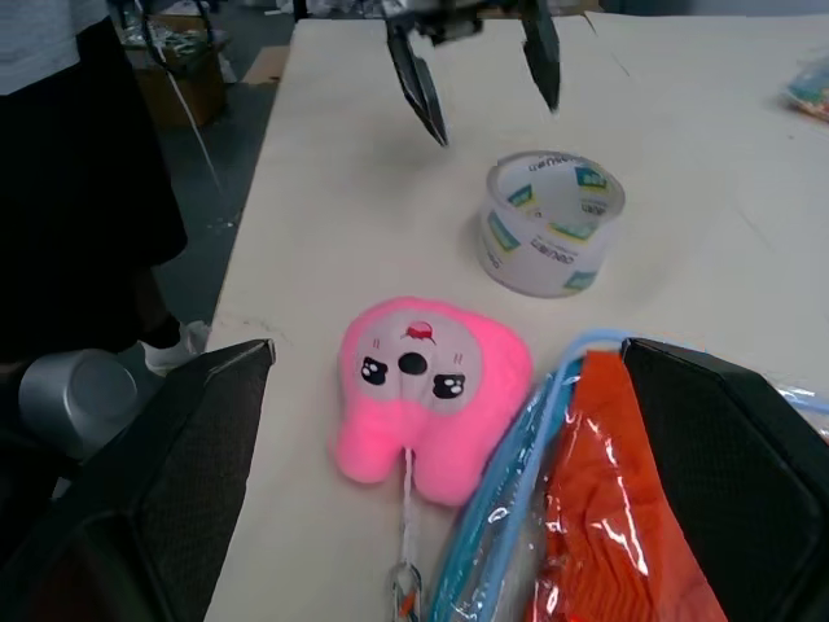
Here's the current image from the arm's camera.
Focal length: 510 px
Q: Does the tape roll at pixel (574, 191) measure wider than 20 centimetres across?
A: no
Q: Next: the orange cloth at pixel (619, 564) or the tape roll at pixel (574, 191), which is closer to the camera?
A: the orange cloth
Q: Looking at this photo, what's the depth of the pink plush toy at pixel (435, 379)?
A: 0.231 metres
